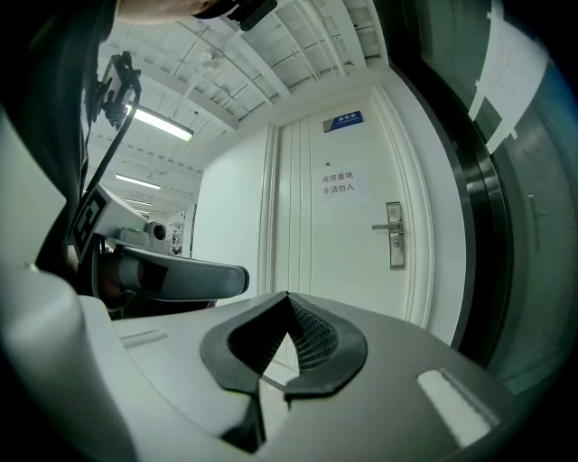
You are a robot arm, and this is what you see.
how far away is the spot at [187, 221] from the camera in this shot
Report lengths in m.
Approx. 3.214 m.
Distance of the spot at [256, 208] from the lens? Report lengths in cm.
Approx. 106.8 cm.
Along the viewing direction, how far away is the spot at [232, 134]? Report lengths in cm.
Approx. 168.6 cm.
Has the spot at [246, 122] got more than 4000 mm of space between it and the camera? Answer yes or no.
No.
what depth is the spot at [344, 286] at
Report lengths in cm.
Approx. 65.7 cm.
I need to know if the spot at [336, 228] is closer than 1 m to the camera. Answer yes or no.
Yes.
